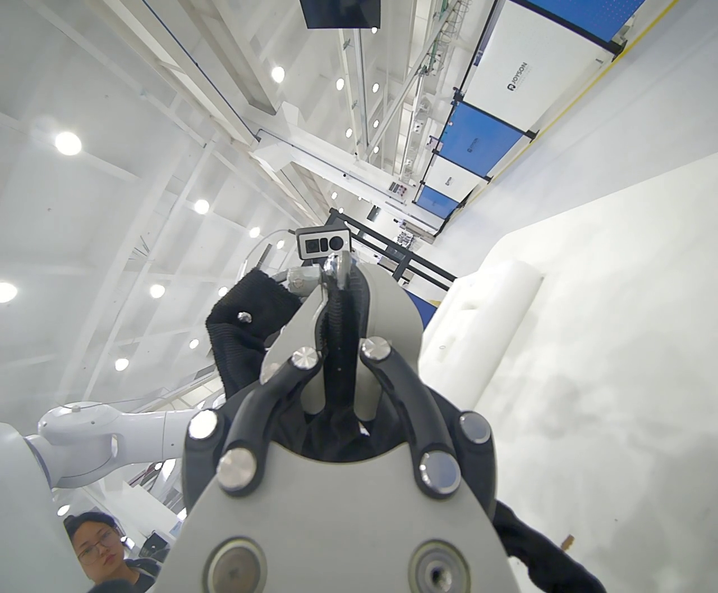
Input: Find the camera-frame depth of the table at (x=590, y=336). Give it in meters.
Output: 0.217 meters.
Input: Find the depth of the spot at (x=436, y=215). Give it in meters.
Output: 4.203 meters.
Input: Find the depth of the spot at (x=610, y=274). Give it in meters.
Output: 0.231 meters.
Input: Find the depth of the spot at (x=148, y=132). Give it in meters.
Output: 3.103 meters.
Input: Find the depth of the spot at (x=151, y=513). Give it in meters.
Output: 3.168 meters.
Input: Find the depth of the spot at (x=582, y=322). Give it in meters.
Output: 0.235 meters.
